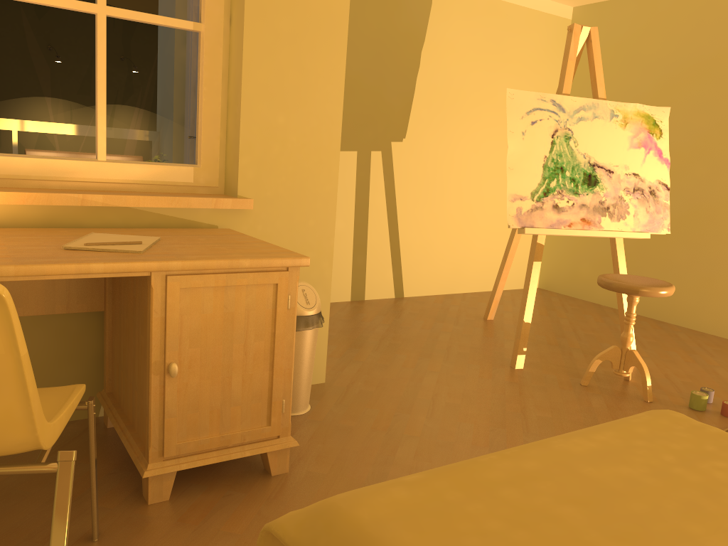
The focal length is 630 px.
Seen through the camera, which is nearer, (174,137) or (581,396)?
(174,137)

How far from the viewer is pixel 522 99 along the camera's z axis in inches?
129

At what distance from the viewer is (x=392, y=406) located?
269 centimetres

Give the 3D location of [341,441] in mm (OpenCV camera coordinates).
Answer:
(-83, 620, 2325)

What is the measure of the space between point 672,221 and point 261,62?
3444mm

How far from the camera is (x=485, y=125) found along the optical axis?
499 centimetres

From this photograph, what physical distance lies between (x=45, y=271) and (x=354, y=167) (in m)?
3.05

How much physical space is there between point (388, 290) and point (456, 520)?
3695 millimetres

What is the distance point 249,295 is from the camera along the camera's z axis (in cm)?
187

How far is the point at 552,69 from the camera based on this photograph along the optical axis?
5271 mm

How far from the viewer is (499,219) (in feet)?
17.3

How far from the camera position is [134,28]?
2332mm

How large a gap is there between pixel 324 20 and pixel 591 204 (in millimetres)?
1740

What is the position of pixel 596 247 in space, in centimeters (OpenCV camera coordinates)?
(191, -21, 516)

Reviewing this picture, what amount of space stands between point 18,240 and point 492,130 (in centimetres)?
393

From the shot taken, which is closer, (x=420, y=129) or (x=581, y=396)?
(x=581, y=396)

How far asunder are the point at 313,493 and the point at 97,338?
100cm

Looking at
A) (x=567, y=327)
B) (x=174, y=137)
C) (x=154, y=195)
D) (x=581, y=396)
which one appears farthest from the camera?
(x=567, y=327)

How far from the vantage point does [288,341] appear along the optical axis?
1.97 metres

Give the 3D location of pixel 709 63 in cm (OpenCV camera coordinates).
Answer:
(238, -144, 435)

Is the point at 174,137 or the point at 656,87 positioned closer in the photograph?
the point at 174,137

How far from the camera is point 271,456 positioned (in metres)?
2.02

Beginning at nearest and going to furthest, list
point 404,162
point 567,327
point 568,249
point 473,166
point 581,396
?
point 581,396
point 567,327
point 404,162
point 473,166
point 568,249
